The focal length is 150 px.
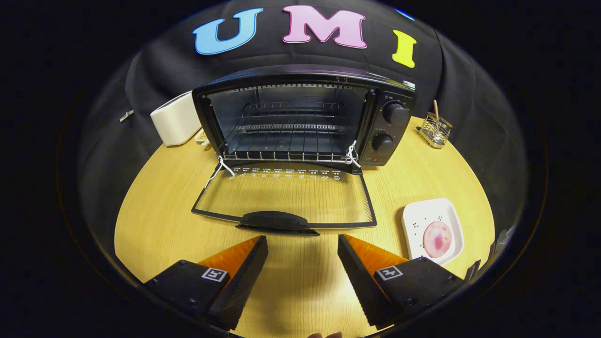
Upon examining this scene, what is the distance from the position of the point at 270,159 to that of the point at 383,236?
0.232 m

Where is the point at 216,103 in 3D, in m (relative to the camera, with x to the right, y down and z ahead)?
(-0.145, -0.135, 0.197)

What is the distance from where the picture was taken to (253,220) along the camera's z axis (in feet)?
0.623

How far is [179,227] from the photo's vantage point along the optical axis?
19.6cm

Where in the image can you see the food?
[437,238]

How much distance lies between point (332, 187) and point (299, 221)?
0.107 metres

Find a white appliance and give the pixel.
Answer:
(176,119)

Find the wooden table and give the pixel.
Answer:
[155,220]

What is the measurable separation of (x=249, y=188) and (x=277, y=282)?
0.184 metres

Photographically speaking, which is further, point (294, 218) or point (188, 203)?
point (188, 203)

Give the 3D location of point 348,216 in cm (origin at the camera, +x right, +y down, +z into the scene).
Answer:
(6.9, 7.4, 22.8)

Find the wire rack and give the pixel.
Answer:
(288, 152)

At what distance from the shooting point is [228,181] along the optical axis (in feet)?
0.892

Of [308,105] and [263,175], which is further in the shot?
[308,105]

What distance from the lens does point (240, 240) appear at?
19.6 cm

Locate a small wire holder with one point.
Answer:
[435,129]

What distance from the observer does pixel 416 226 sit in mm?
202

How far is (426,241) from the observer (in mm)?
177

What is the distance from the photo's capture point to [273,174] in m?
0.283

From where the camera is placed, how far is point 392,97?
0.163 metres

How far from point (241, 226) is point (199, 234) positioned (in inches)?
3.34

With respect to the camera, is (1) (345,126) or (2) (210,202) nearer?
(2) (210,202)

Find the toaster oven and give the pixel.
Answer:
[305,119]
